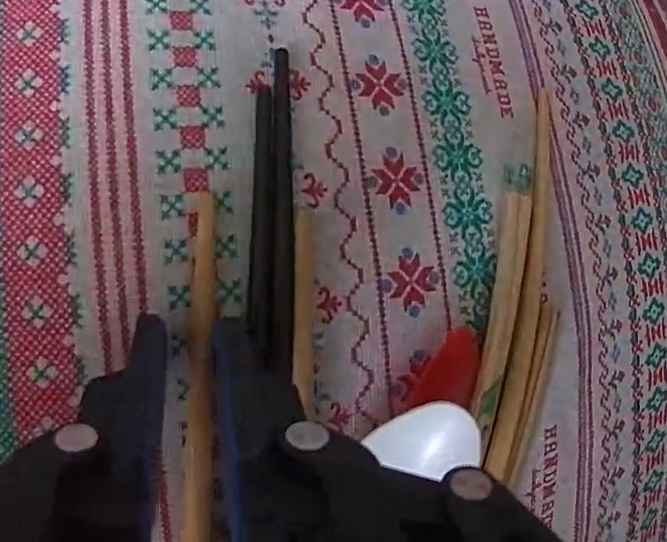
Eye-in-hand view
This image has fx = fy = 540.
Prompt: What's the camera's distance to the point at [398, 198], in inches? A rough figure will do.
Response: 6 in

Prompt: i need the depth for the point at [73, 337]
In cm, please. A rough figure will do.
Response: 11 cm

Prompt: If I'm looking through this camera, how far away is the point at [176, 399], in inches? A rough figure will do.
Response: 5 in

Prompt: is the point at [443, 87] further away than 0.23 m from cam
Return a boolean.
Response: False

